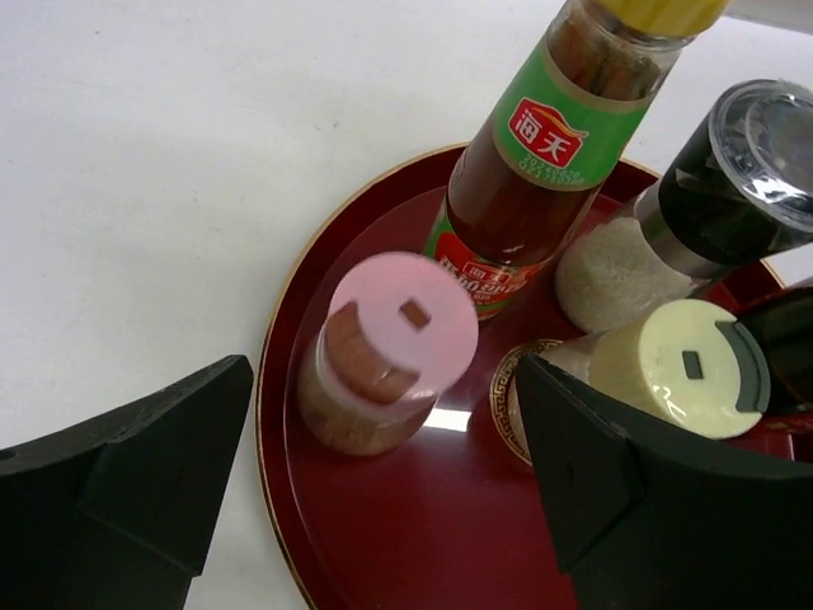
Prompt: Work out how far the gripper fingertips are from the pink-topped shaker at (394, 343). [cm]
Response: 0.8 cm

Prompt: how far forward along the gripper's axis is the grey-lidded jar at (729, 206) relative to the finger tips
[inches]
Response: 2.0 in

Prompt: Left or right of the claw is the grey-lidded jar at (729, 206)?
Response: Right

